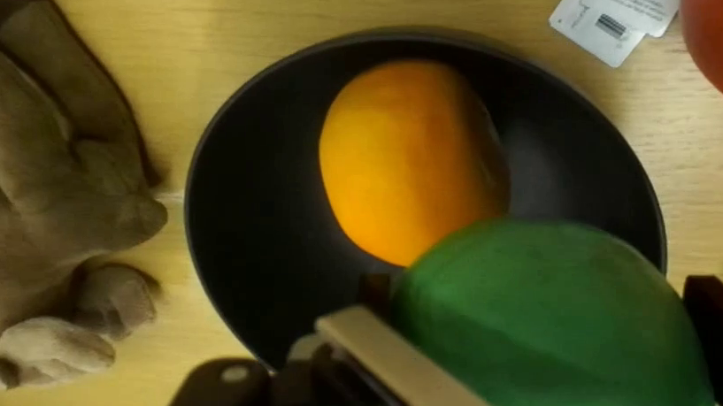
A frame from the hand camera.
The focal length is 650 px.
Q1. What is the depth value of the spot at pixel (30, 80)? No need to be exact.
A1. 0.28 m

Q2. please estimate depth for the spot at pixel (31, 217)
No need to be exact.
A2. 0.28 m

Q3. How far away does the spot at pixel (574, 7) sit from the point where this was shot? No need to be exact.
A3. 0.23 m

